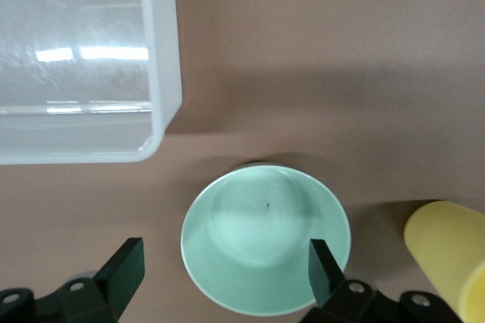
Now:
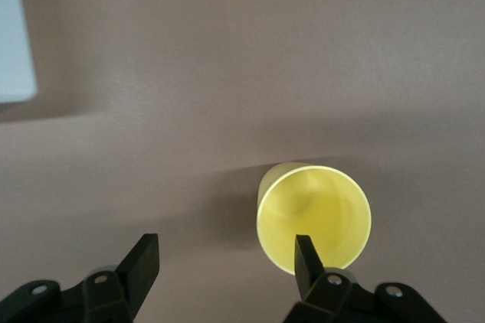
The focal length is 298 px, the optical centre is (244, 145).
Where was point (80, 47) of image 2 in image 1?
[237, 56]
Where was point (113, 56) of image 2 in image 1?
[274, 70]
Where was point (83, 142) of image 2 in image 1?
[228, 163]
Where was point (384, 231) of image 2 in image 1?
out of view
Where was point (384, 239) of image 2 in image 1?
out of view
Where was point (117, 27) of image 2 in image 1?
[283, 37]
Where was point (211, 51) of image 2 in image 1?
[384, 73]
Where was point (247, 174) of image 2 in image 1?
[395, 209]
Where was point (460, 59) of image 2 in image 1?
out of view
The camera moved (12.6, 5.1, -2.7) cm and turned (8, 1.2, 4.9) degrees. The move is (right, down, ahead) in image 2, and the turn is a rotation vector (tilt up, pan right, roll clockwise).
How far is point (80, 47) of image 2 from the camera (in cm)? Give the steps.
Same point in image 1: (237, 56)
Lens distortion: small
Corrected for the turn = (237, 56) rotated by (-8, -1.2, -4.9) degrees = (225, 101)
Shift in x = 225 - 80 = 145 px
Pixels from centre = 225 - 244 = -19 px
Depth = (focal length × move right - pixels from centre × move ahead) / shift = (298 × 12.6 - (-19) × (-2.7)) / 145 = (3754.8 - 51.3) / 145 = 3703.5 / 145 = 25.5 cm
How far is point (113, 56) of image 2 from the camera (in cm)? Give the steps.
Same point in image 1: (274, 70)
Lens distortion: small
Corrected for the turn = (274, 70) rotated by (-8, -1.2, -4.9) degrees = (262, 111)
Shift in x = 262 - 113 = 149 px
Pixels from centre = 262 - 244 = 18 px
Depth = (focal length × move right - pixels from centre × move ahead) / shift = (298 × 12.6 - 18 × (-2.7)) / 149 = (3754.8 - (-48.6)) / 149 = 3803.4 / 149 = 25.5 cm
